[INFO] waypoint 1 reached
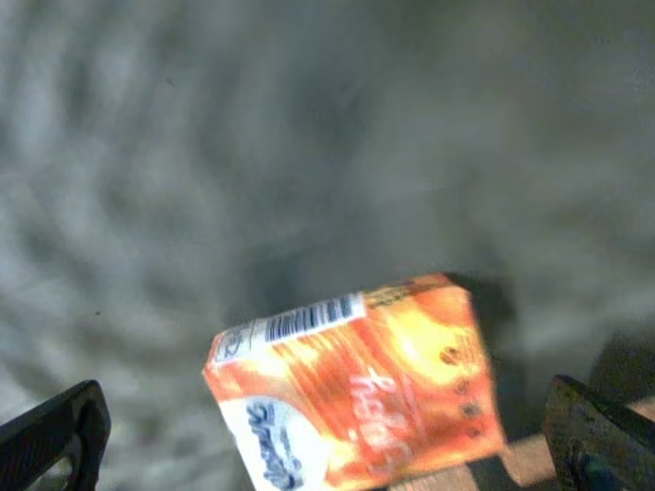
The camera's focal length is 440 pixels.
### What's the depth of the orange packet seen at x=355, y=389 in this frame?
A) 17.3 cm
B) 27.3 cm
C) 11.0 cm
C)

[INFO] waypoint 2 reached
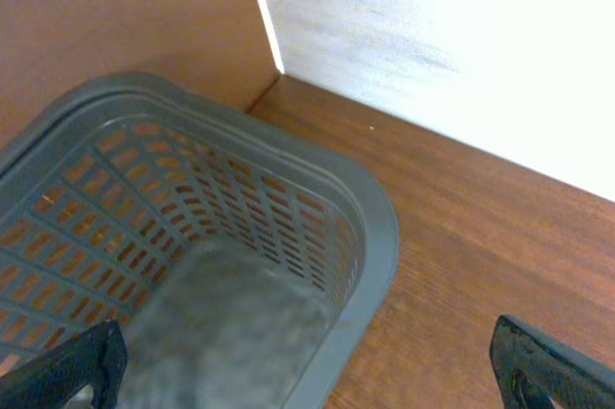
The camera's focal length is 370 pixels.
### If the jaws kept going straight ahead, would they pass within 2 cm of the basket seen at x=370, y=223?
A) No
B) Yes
A)

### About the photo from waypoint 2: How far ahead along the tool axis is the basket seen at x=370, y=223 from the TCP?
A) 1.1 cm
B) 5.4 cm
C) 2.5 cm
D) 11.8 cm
D)

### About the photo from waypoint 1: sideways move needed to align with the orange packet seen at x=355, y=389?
Right by 0.8 cm

